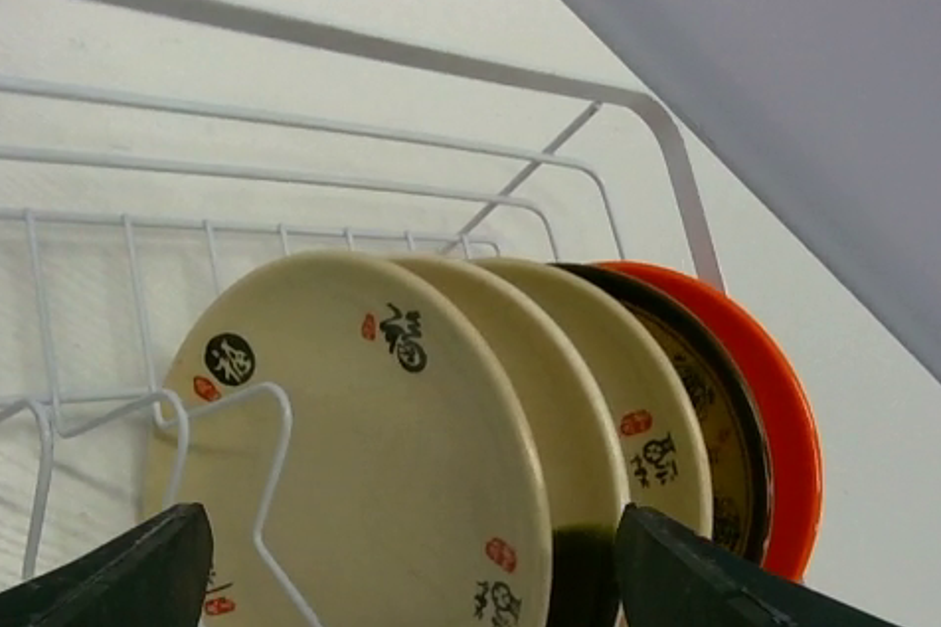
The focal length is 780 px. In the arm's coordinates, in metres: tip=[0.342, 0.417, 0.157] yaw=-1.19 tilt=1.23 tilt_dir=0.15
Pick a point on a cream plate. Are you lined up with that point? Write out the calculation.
Cream plate: pixel (376, 537)
Where the gripper would land, going straight down: (244, 569)
Error right in the picture ~ 0.020 m
Error up in the picture ~ 0.006 m
Picture right, in the arm's axes = (cos(yaw), sin(yaw)) = (cos(-1.19), sin(-1.19)) = (0.372, -0.928)
Picture up, in the arm's axes = (-sin(yaw), cos(yaw)) = (0.928, 0.372)
Move = error right * picture right + error up * picture up = 0.020 * (0.372, -0.928) + 0.006 * (0.928, 0.372) = (0.013, -0.016) m
Target = tip + move = (0.342, 0.417) + (0.013, -0.016) = (0.355, 0.401) m
Length of the move = sqrt(0.013**2 + (-0.016)**2) = 0.021 m
Lined up (within 0.02 m)? 0.021 >= 0.02, so no
